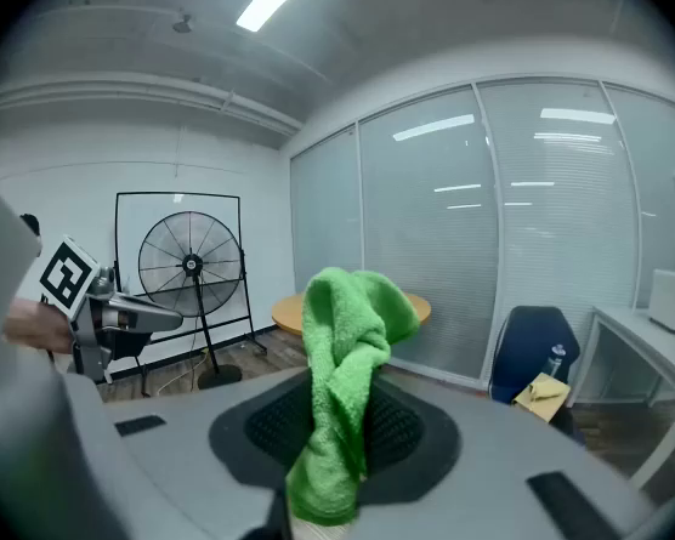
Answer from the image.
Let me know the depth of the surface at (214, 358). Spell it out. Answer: four feet
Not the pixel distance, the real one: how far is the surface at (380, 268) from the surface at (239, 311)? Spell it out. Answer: five feet
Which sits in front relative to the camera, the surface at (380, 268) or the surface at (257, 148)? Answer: the surface at (380, 268)
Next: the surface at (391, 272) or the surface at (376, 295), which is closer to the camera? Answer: the surface at (376, 295)
